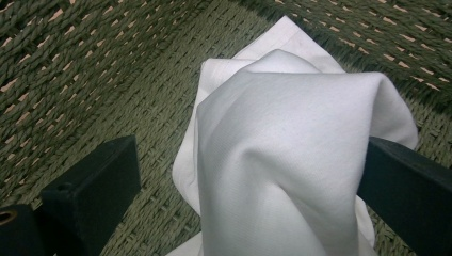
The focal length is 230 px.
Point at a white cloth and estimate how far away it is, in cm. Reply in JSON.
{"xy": [289, 114], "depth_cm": 8.1}
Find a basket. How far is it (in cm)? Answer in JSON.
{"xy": [102, 58], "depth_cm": 15.5}
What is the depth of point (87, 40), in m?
0.14
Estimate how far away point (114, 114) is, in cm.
17.7
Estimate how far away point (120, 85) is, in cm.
18.2
